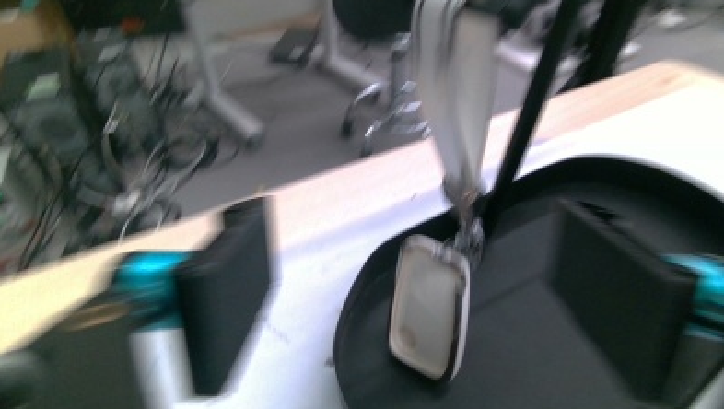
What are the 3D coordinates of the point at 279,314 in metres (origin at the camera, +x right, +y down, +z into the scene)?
(-0.050, 0.066, 0.244)

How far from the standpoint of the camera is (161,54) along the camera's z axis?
206.8 cm

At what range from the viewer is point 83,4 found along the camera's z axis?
83.33 inches

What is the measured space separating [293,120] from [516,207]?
1459 millimetres

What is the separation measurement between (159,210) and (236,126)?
0.457m

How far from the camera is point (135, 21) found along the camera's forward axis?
2239mm

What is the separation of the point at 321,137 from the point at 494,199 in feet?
4.485

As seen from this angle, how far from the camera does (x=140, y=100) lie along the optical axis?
136.8cm

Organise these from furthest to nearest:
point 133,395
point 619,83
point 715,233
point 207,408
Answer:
point 619,83
point 715,233
point 207,408
point 133,395

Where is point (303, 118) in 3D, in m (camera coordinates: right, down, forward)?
(-0.246, -0.359, 1.681)

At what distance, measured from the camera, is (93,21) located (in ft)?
7.130

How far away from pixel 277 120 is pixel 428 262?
157.8 centimetres

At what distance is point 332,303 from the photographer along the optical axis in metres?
0.249

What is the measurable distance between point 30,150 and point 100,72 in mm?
312

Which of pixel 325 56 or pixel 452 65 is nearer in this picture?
pixel 452 65

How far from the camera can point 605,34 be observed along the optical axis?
1.134 m

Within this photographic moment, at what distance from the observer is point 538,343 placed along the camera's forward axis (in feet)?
0.743

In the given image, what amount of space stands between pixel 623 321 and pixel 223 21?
172.9 centimetres

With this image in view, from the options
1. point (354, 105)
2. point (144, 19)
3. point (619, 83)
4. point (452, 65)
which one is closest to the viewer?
point (452, 65)

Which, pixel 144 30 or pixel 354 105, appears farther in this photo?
pixel 144 30

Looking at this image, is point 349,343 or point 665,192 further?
point 665,192

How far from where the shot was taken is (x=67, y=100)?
3.556 ft

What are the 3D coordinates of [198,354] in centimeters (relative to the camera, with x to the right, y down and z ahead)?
(-2.9, 2.6, 7.1)
